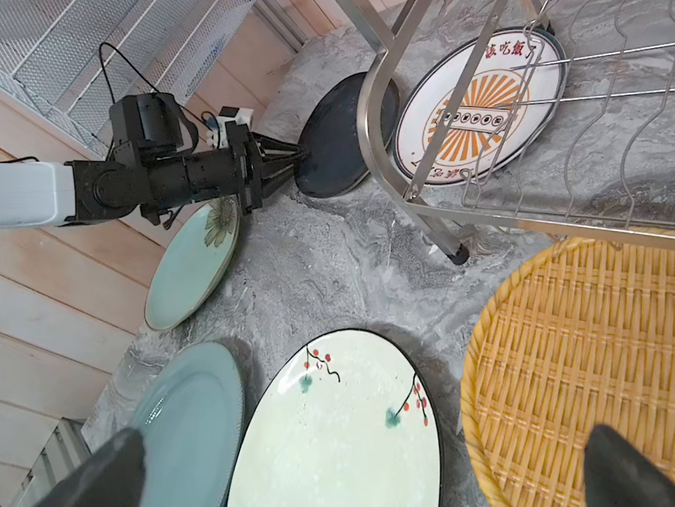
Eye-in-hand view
Q: Distance and direction, both horizontal and vertical, from the gripper's aim to the cream floral plate at pixel (333, 500)? [centimeters]
A: Left by 1.8cm, down by 23.5cm
Q: Where does the yellow woven plate at pixel (669, 346) sit, left or right, with respect to the gripper?
A: Right
Q: What advance is still needed to bring the fingertips level with the yellow woven plate at pixel (669, 346)? [centimeters]
A: Approximately 11.3cm
Q: Is the cream floral plate at pixel (333, 500) beyond where the jaws end up after a 9.1cm advance along their pointing direction?
A: Yep
